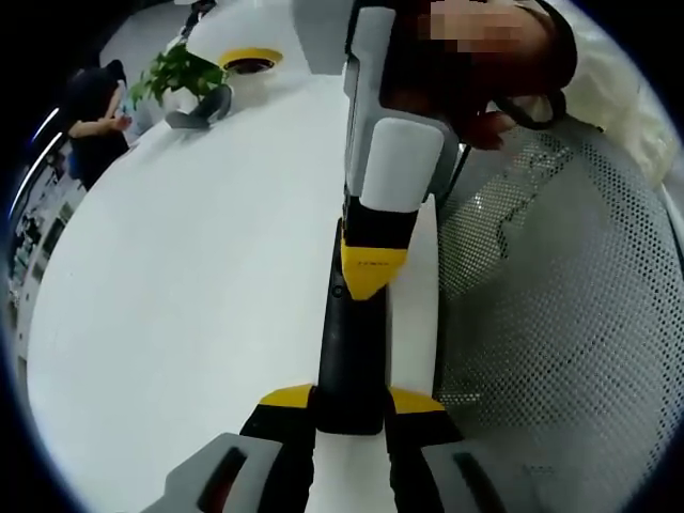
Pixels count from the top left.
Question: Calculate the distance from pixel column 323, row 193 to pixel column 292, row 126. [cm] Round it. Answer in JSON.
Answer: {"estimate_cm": 20}

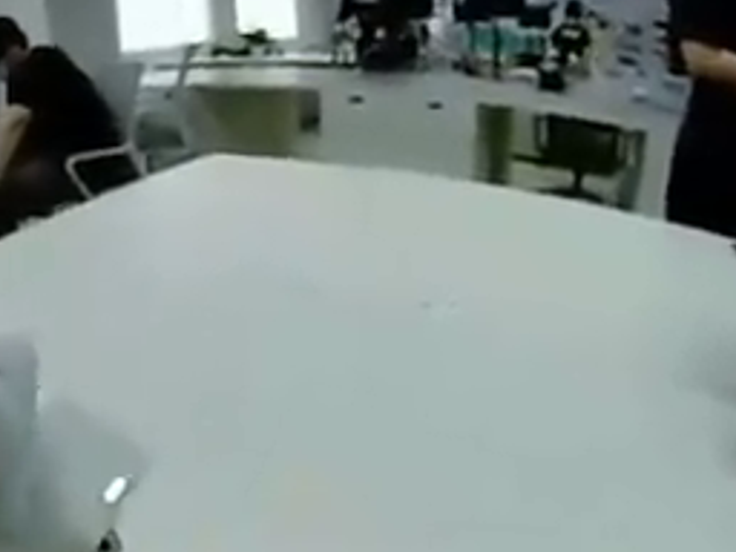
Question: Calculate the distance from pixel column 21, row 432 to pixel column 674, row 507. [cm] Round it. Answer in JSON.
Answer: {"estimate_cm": 43}

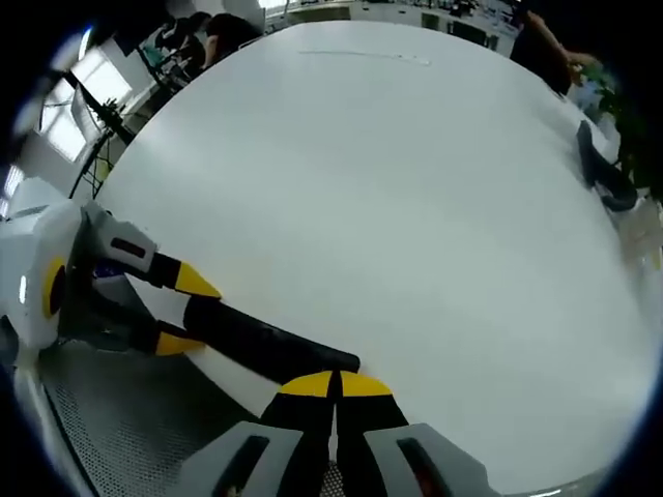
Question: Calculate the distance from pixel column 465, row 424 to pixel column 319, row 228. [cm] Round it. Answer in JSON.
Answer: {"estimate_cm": 20}

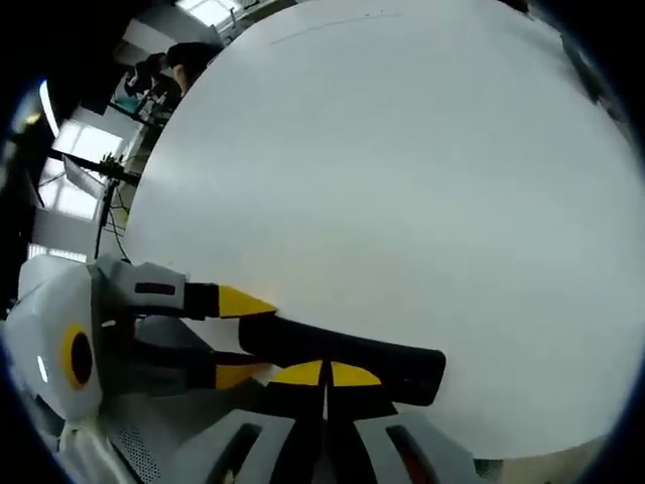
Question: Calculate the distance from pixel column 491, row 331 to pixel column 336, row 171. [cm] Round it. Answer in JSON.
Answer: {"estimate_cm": 16}

